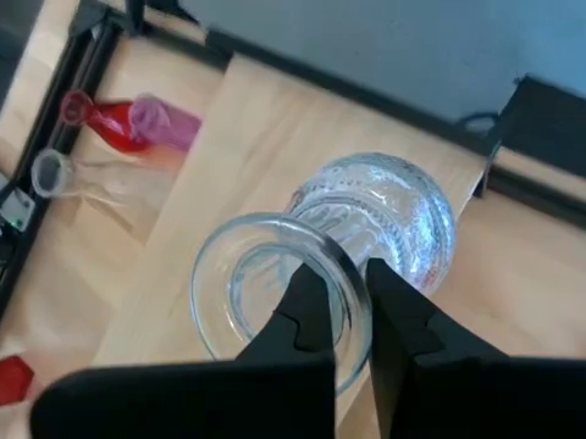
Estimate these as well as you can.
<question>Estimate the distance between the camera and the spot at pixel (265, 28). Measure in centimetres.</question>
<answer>~139.6cm</answer>
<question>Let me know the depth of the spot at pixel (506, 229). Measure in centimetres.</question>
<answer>~34.1cm</answer>
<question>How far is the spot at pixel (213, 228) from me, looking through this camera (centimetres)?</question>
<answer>~29.4cm</answer>
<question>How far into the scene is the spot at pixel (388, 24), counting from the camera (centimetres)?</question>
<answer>~122.3cm</answer>
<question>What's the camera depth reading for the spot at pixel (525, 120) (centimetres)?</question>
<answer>~62.4cm</answer>
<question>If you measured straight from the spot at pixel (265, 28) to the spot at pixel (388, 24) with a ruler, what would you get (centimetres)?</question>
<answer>~43.8cm</answer>
